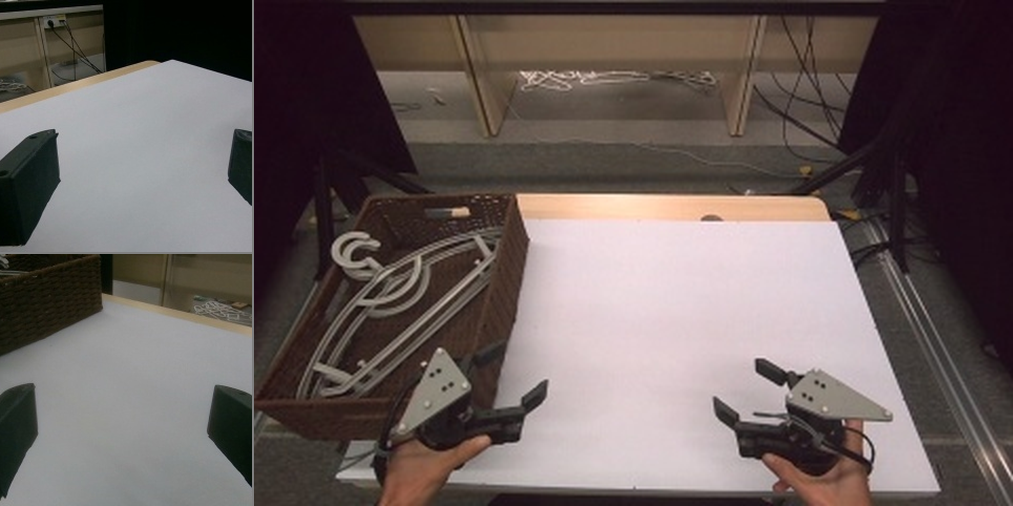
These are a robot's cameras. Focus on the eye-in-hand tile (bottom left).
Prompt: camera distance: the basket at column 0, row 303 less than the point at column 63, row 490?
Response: no

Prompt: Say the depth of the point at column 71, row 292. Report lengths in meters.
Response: 0.454 meters

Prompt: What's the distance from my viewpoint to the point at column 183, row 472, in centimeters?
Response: 22.2 centimeters

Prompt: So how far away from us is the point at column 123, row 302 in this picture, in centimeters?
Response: 63.2 centimeters

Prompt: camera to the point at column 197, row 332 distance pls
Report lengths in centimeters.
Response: 45.5 centimeters

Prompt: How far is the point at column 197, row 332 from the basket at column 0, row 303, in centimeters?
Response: 35.7 centimeters

